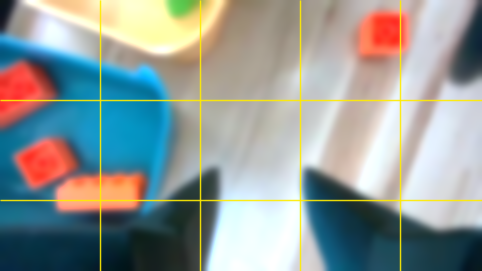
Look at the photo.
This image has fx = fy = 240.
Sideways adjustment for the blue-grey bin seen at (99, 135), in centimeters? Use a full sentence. Centering the tool tip on the blue-grey bin seen at (99, 135) calls for a sideways translation of 14 cm left.
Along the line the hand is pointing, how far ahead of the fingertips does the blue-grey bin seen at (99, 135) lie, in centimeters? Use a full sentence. The forward offset of the blue-grey bin seen at (99, 135) from the gripper's fingertips along the gripper's pointing direction is 12 cm.
